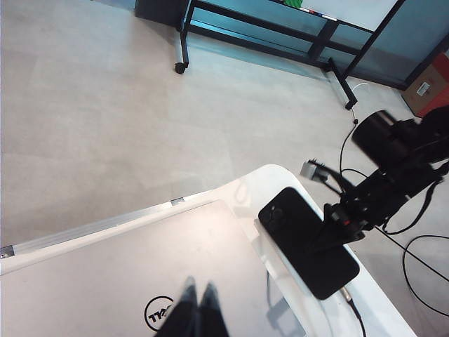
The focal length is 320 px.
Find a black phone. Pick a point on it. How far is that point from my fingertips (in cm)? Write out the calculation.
Where the fingertips would meet: pixel (199, 297), depth ≈ 9.5 cm
Black phone: pixel (290, 221), depth ≈ 52.1 cm
Forward = object depth - fingertip depth = 52.1 - 9.5 = 42.6 cm
Right of the fingertips ≈ 10.8 cm
Down from the fingertips ≈ 4.7 cm
Straight-line distance = sqrt(forward^2 + right^2 + down^2) = sqrt(42.6^2 + 10.8^2 + 4.7^2) = 44.2 cm
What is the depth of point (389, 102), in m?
2.663
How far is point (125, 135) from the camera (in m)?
1.432
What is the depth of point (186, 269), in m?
0.420
